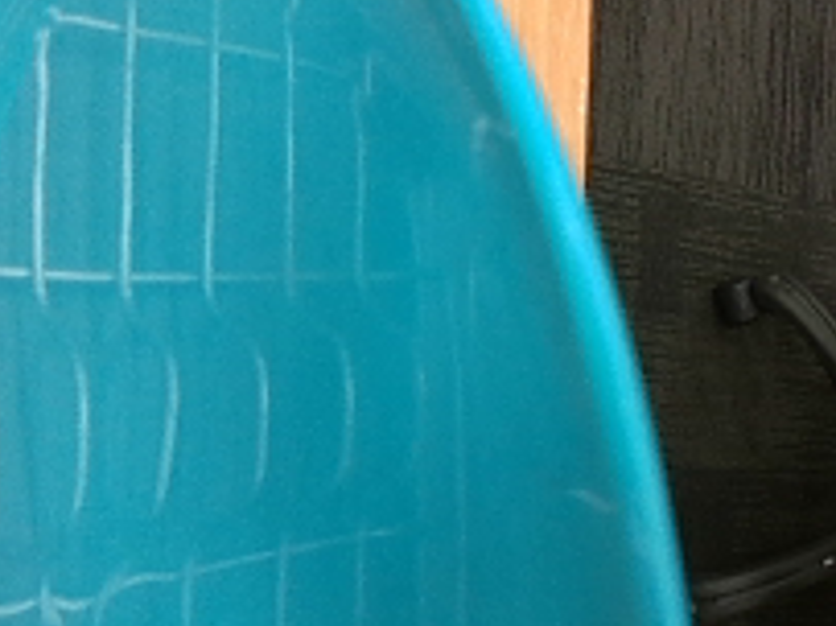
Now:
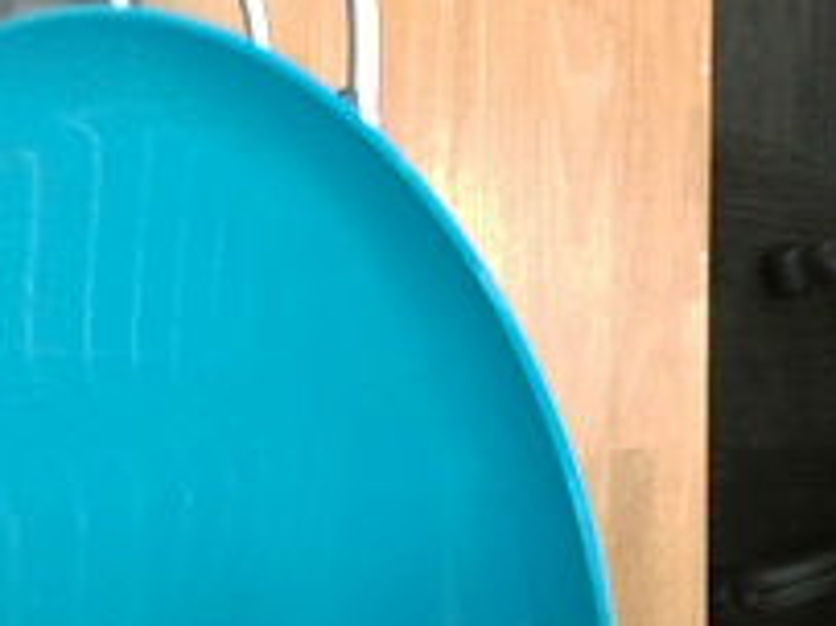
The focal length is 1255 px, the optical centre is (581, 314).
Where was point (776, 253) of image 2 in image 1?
[727, 284]
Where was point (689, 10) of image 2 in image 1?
[569, 64]
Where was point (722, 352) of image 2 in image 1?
[673, 374]
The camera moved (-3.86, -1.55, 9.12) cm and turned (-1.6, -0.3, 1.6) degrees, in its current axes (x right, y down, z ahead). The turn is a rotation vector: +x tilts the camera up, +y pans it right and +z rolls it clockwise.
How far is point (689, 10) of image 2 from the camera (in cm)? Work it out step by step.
Same point in image 1: (569, 64)
Lens distortion: small
Corrected for the turn = (569, 64) rotated by (1.6, 0.3, -1.6) degrees = (568, 28)
Disparity in x = 568 - 689 = -121 px
Pixels from centre = 568 - 581 = -13 px
Depth = (focal length · move right - pixels from centre · move ahead) / disparity = (1255 · (-3.86) - (-13) · 9.12) / (-121) = (-4844.3 - (-118.56)) / (-121) = -4725.74 / (-121) = 39.1 cm
